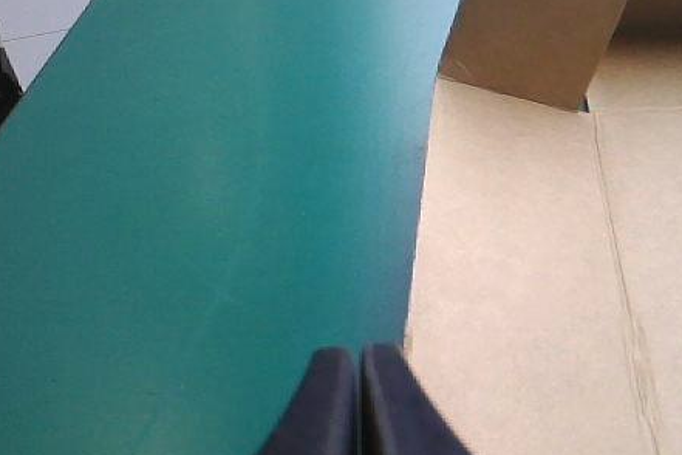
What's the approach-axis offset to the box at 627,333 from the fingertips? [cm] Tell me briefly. Around 19.0 centimeters to go.
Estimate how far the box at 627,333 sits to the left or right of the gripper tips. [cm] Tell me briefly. Looks like 12.1 centimeters to the right.
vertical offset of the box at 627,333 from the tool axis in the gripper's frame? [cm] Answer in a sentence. It's 10.0 centimeters down in the gripper's frame.
